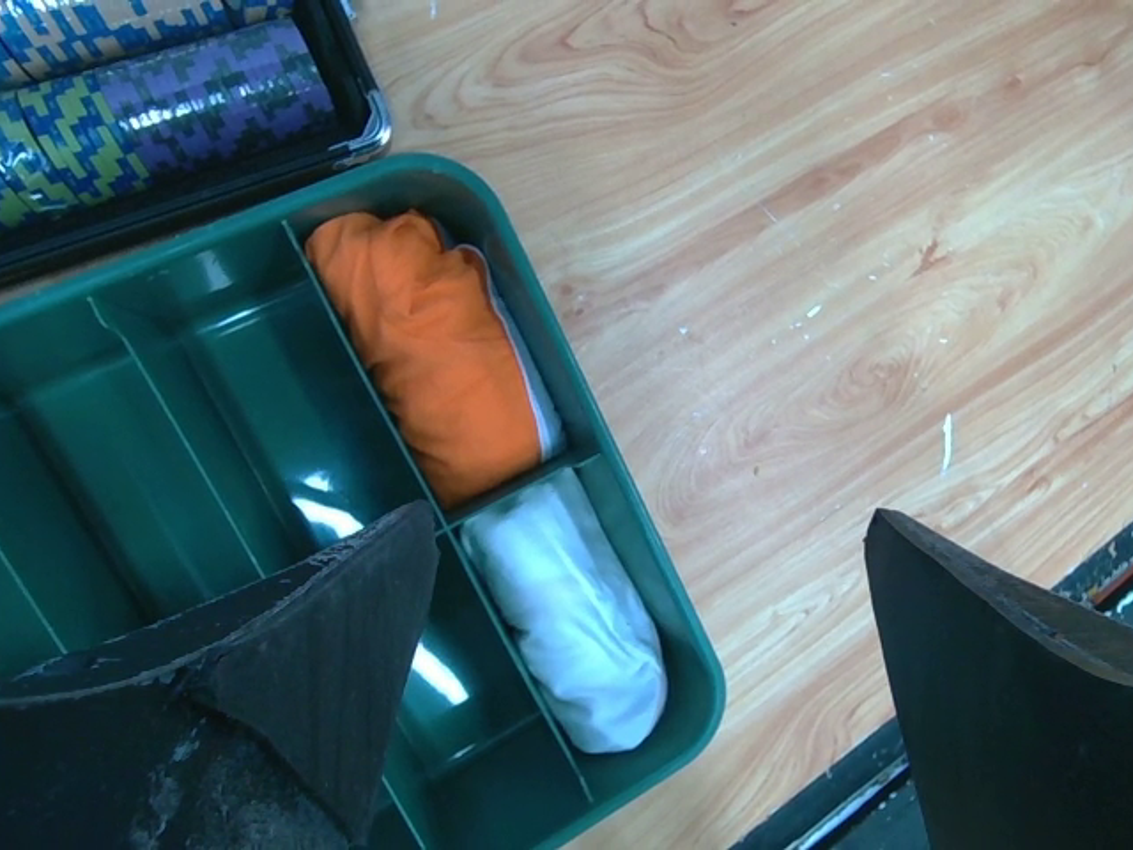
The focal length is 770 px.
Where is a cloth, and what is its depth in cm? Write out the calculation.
Position in the image: (441, 349)
Opposite edges: (374, 217), (509, 478)
Size in pixels = √((509 − 374)² + (478 − 217)²) = 294 px
Physical size ≈ 10.3 cm
Distance = focal length × physical size ÷ size in pixels = 770 × 10.3 ÷ 294 = 27.0 cm
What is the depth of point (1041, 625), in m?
0.090
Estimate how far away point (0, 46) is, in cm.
24.6
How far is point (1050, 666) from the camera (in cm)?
8.2
